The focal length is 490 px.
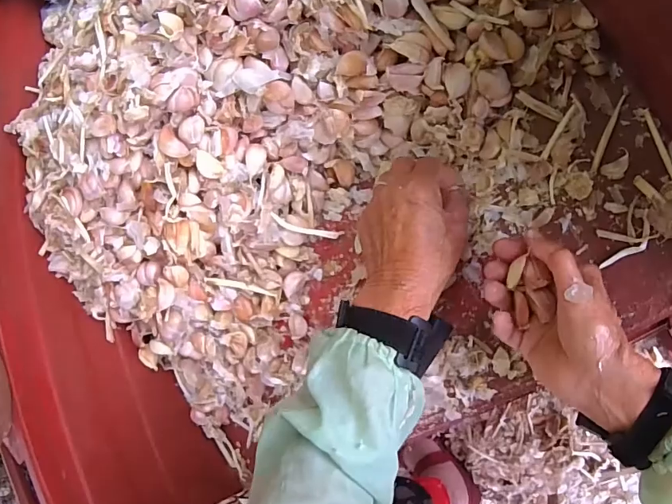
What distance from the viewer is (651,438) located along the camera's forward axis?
23.3 centimetres

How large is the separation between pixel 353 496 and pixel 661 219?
11.46 inches

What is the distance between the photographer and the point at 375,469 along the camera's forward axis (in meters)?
0.281

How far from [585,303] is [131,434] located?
43.1 cm

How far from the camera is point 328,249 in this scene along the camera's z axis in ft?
1.555

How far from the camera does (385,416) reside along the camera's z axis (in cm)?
28.6

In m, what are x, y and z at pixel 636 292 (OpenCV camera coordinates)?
(0.224, 0.027, 0.318)

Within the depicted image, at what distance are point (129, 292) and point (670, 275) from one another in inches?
18.88

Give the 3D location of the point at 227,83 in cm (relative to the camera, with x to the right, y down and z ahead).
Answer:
(-9.4, -14.2, 39.1)

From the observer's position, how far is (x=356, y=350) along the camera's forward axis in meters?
0.299

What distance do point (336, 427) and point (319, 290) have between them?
0.209 meters

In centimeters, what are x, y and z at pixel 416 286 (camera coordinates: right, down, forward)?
(5.4, 2.3, 32.4)

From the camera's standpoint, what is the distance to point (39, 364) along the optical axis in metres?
0.399

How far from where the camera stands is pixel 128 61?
35.7cm

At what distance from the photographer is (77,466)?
0.378 m

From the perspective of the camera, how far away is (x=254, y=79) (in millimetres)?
384

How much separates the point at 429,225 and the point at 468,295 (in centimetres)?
9.2
